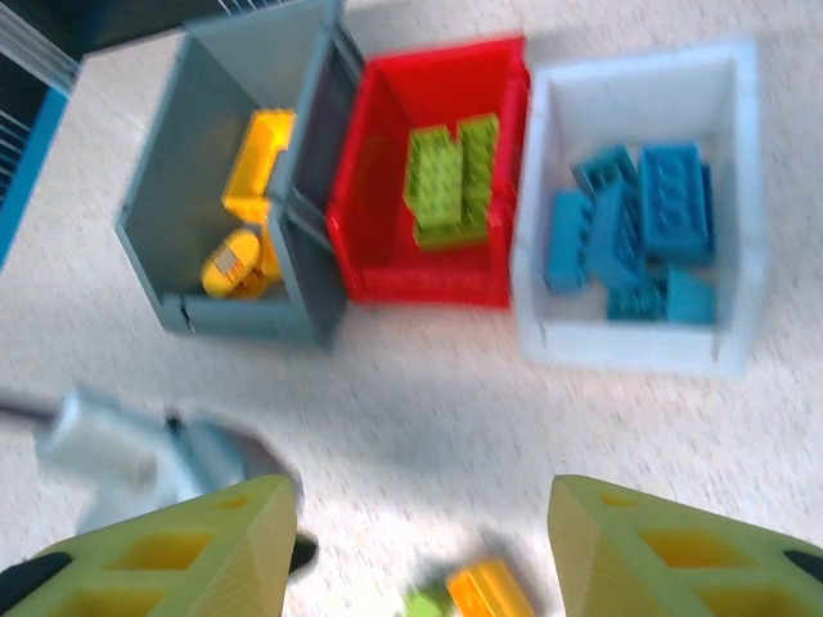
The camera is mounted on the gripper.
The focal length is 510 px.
- Depth to the smooth-walled white bin located at column 692, row 93, please. Reply in plain English.
- Its depth is about 30.2 cm.
- Next, the distance between the smooth-walled white bin located at column 692, row 93 and the blue brick located at column 567, row 277. Reply in plain English.
- Somewhere around 13.3 cm.
- What would a ruler say the smooth-walled white bin located at column 692, row 93 is, lengthwise? Reply in plain English.
- close to 18.5 cm
